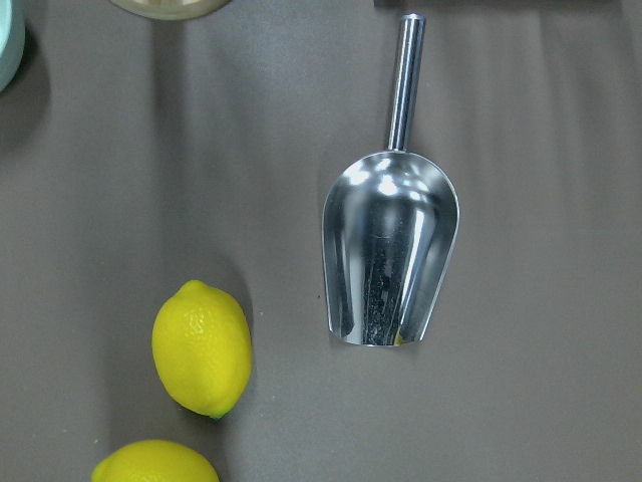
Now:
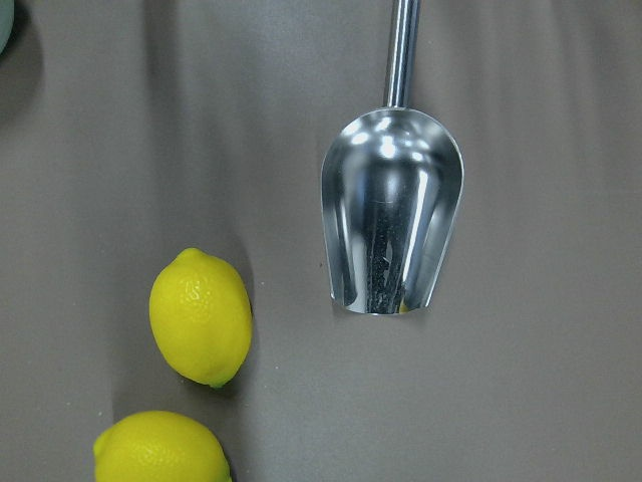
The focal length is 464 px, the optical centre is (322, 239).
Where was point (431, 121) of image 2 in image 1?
[430, 164]
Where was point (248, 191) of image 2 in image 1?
[250, 223]
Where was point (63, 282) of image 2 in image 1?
[63, 309]
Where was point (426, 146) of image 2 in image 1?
[424, 187]
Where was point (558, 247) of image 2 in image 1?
[545, 284]
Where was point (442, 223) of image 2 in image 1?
[437, 260]
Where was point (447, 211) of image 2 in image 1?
[442, 249]
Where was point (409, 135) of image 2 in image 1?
[408, 175]
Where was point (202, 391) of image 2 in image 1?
[200, 419]
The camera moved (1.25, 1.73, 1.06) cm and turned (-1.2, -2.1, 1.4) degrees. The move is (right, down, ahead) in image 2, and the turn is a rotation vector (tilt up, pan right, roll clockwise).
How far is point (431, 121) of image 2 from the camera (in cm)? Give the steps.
In image 1: (430, 164)
Lens distortion: small
Without the rotation = (430, 164) rotated by (1.2, 2.1, -1.4) degrees = (447, 150)
Parallax in y = 150 − 121 = 29 px
Pixels from centre = 150 − 239 = -89 px
Depth = (focal length × move down − pixels from centre × move ahead) / parallax = (464 × 1.73 − (-89) × 1.06) / 29 = (802.72 − (-94.34)) / 29 = 897.06 / 29 = 30.9 cm
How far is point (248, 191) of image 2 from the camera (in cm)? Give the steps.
In image 1: (250, 223)
Lens distortion: small
Without the rotation = (250, 223) rotated by (1.2, 2.1, -1.4) degrees = (267, 215)
Parallax in y = 215 − 191 = 24 px
Pixels from centre = 215 − 239 = -24 px
Depth = (focal length × move down − pixels from centre × move ahead) / parallax = (464 × 1.73 − (-24) × 1.06) / 24 = (802.72 − (-25.44)) / 24 = 828.16 / 24 = 34.5 cm
